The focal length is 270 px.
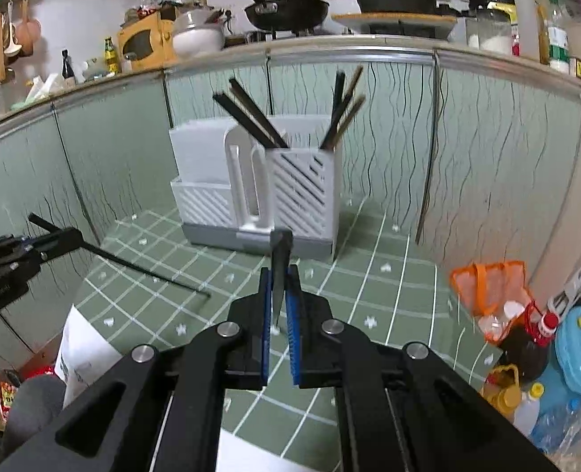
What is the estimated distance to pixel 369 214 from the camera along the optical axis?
480 millimetres

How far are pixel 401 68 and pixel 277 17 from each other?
1.681 ft

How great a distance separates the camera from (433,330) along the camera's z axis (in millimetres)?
266

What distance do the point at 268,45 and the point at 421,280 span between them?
690 millimetres

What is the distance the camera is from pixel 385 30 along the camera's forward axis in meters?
0.706

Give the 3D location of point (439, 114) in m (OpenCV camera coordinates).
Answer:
(0.354, -0.273, 0.527)

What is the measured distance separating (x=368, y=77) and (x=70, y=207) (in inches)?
36.45

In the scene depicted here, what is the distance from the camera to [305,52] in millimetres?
590

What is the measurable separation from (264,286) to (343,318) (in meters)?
0.222

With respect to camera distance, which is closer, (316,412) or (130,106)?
(316,412)

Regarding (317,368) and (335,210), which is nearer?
(317,368)

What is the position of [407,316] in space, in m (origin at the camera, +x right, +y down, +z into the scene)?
(0.139, 0.097, 0.295)

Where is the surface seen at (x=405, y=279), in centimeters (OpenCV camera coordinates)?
(15.6, 6.1, 34.6)

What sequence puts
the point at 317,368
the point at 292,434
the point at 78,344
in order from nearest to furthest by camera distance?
the point at 317,368, the point at 292,434, the point at 78,344

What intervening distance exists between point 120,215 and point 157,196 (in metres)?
0.183

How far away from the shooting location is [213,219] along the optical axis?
393mm

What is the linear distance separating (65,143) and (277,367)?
818mm

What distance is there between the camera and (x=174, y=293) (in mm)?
344

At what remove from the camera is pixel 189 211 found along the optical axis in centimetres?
39.5

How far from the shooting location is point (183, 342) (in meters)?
0.280

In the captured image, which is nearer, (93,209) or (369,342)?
(369,342)

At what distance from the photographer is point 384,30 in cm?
70.6

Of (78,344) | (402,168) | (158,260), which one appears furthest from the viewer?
(402,168)
